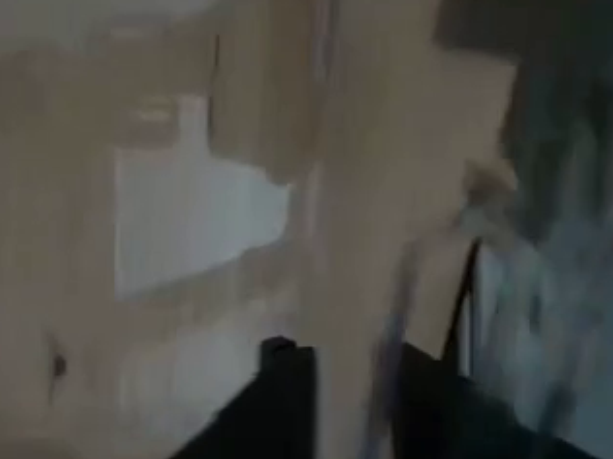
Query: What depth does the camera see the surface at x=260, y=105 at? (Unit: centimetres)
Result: 15.6 cm
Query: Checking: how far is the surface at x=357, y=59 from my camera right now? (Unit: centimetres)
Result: 15.3 cm
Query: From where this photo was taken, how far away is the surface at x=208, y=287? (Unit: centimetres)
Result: 17.5 cm
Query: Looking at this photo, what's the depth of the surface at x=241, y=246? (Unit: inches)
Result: 6.7 in
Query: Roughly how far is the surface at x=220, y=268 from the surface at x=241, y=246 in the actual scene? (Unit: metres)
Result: 0.009 m
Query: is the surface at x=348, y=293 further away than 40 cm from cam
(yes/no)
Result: no
